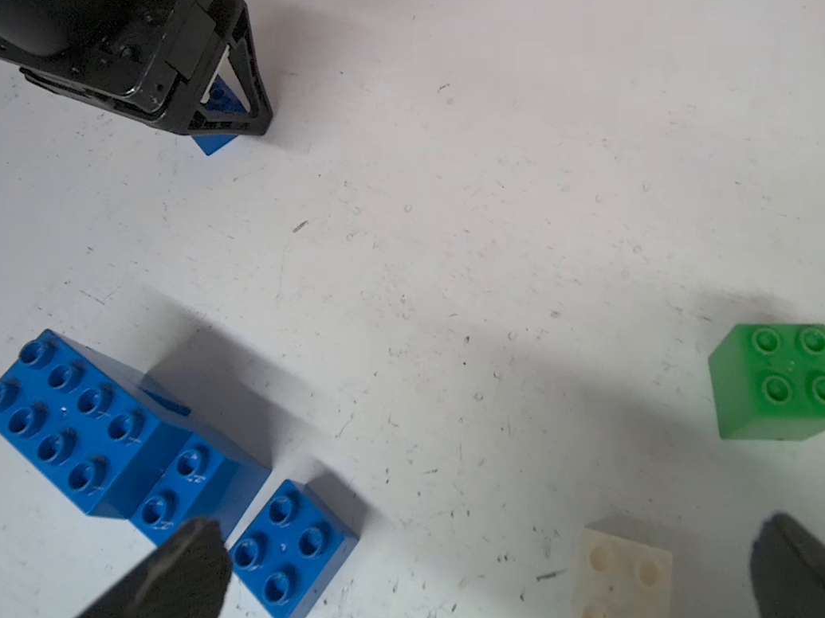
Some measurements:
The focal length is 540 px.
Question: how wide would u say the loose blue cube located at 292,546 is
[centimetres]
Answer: 3.5 centimetres

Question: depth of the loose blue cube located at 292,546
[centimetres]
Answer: 19.2 centimetres

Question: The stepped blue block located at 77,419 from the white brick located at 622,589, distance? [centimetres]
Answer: 19.0 centimetres

